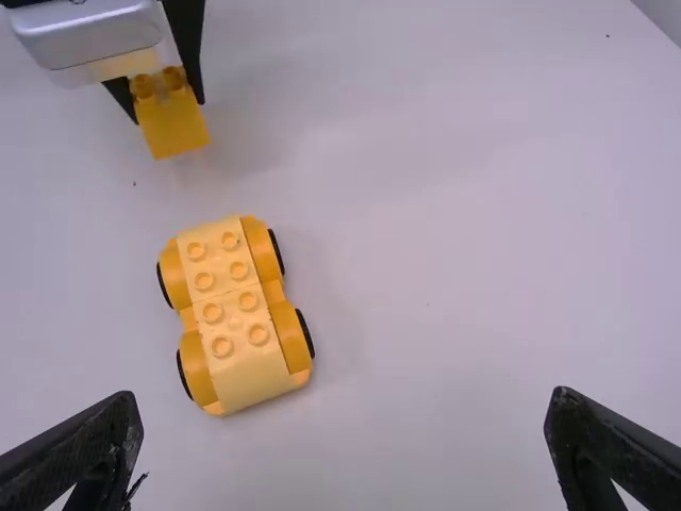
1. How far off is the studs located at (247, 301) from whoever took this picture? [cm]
18.8 cm.
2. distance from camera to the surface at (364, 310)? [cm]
23.1 cm.
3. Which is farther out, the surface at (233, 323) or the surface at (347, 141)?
The surface at (347, 141).
